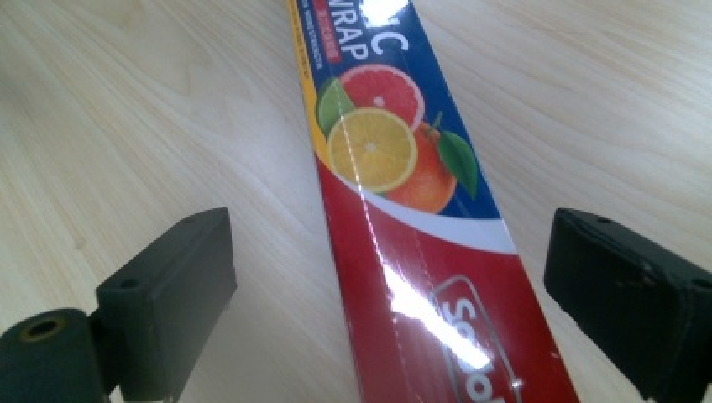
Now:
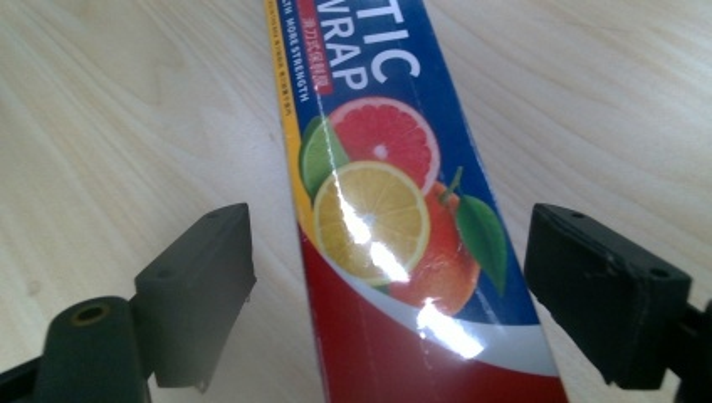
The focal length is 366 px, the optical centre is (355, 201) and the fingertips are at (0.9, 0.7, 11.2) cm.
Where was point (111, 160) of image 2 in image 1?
[147, 138]
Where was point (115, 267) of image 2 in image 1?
[150, 224]
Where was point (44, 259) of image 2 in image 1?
[89, 218]
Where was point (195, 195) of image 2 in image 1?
[220, 165]
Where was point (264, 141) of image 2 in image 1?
[280, 122]
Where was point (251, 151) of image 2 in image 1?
[267, 130]
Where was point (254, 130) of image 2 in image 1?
[271, 114]
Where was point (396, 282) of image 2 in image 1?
[392, 191]
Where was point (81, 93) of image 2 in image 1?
[122, 86]
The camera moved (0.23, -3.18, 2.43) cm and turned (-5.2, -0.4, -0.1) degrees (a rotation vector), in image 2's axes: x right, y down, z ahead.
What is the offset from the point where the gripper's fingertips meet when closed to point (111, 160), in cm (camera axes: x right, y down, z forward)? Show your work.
Match in image 1: (147, 138)
Lens distortion: small
With the camera's turn undone = (147, 138) rotated by (5.2, 0.4, 0.1) degrees = (146, 103)
Parallax in y = 103 − 160 = -57 px
Pixels from centre = 103 − 201 = -98 px
Depth = (focal length × move down − pixels from centre × move ahead) ÷ parallax = (366 × (-3.18) − (-98) × 2.43) ÷ (-57) = (-1163.88 − (-238.14)) ÷ (-57) = -925.74 ÷ (-57) = 16.2 cm
Right of the camera = (x − centre x) × depth ÷ focal length = (111 − 355) × 16.2 ÷ 366 = -10.8 cm
Down from the camera = (y − centre y) × depth ÷ focal length = (160 − 201) × 16.2 ÷ 366 = -1.8 cm
From the fingertips = (right, down, depth) − fingertips = (-10.8, -1.8, 16.2) − (0.9, 0.7, 11.2) = (-11.7, -2.5, 5.0) cm
If I closed now, would that point be between the fingertips? no
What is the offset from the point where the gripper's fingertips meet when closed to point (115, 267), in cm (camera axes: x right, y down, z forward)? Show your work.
Match in image 1: (150, 224)
Lens distortion: small
With the camera's turn undone = (150, 224) rotated by (5.2, 0.4, 0.1) degrees = (154, 190)
Parallax in y = 190 − 267 = -77 px
Pixels from centre = 190 − 201 = -11 px
Depth = (focal length × move down − pixels from centre × move ahead) ÷ parallax = (366 × (-3.18) − (-11) × 2.43) ÷ (-77) = (-1163.88 − (-26.73)) ÷ (-77) = -1137.15 ÷ (-77) = 14.8 cm
Right of the camera = (x − centre x) × depth ÷ focal length = (115 − 355) × 14.8 ÷ 366 = -9.7 cm
Down from the camera = (y − centre y) × depth ÷ focal length = (267 − 201) × 14.8 ÷ 366 = 2.7 cm
From the fingertips = (right, down, depth) − fingertips = (-9.7, 2.7, 14.8) − (0.9, 0.7, 11.2) = (-10.6, 2.0, 3.6) cm
If I closed now, would that point be between the fingertips? no
